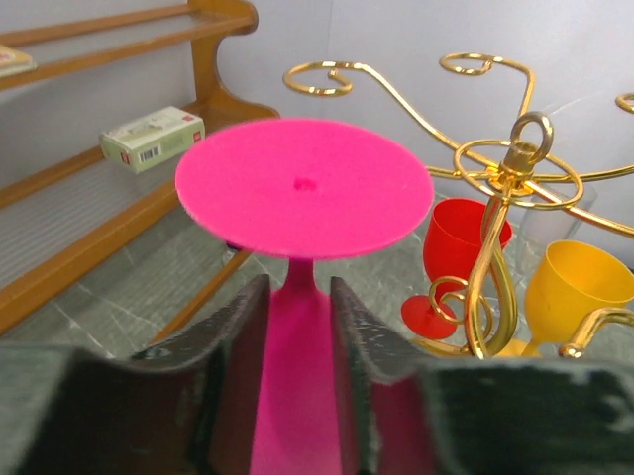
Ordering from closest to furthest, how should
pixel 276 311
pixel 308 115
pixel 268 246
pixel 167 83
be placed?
pixel 268 246 → pixel 276 311 → pixel 167 83 → pixel 308 115

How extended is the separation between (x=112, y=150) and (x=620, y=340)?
0.690 metres

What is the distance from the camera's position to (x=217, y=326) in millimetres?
90

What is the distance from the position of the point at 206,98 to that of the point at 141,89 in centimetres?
10.5

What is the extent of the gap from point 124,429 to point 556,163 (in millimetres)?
206

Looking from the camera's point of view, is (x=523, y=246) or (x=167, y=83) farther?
(x=167, y=83)

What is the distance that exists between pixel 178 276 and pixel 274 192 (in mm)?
468

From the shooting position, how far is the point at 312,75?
820 millimetres

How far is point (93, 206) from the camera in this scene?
402mm

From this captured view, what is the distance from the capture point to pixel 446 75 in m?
0.704

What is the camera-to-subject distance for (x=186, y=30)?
423 millimetres

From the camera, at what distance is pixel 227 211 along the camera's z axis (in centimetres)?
9.8

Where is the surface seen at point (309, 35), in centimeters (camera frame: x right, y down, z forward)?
(-1.2, -40.2, 75.5)

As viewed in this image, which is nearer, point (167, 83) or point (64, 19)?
point (64, 19)

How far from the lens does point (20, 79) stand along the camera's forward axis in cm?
27.6

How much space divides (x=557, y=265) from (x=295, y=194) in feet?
1.333

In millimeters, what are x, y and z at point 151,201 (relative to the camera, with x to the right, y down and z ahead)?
(-170, -40, 399)

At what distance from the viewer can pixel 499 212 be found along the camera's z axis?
0.178 metres

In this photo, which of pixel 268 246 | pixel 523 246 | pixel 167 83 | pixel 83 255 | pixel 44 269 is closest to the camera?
pixel 268 246

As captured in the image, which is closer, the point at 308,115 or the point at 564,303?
the point at 564,303

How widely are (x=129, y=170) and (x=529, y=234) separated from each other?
1.527ft

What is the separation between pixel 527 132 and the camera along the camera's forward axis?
671 mm

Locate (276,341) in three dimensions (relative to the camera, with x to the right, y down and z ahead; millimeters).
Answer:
(-14, 37, 141)
